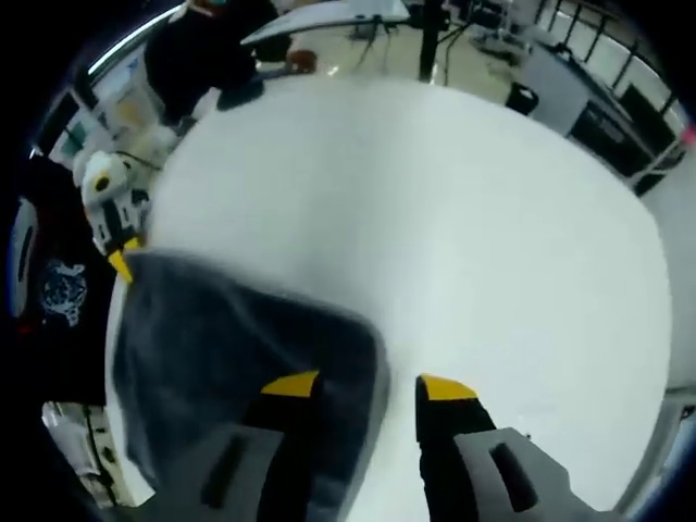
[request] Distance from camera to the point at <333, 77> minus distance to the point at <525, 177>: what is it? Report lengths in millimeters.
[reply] About 68 mm.
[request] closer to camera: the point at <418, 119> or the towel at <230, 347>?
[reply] The towel at <230, 347>.
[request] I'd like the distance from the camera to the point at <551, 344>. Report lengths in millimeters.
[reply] About 167 mm.
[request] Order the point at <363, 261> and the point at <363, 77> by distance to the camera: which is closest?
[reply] The point at <363, 261>.
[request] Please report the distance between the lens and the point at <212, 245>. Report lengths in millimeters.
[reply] About 206 mm.
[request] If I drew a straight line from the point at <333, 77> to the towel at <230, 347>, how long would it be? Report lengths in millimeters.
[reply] About 422 mm.
